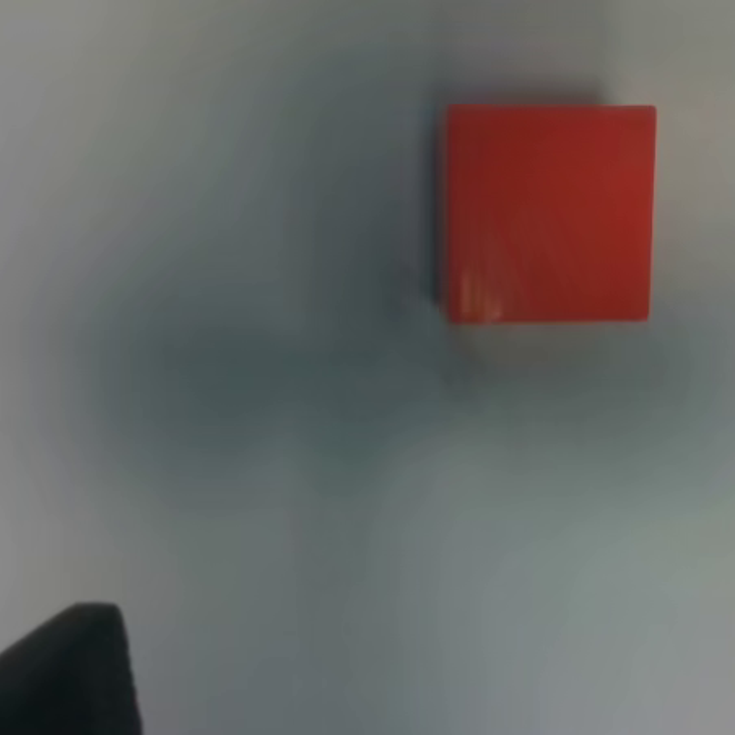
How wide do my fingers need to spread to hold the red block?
4 centimetres
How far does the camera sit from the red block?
19 centimetres
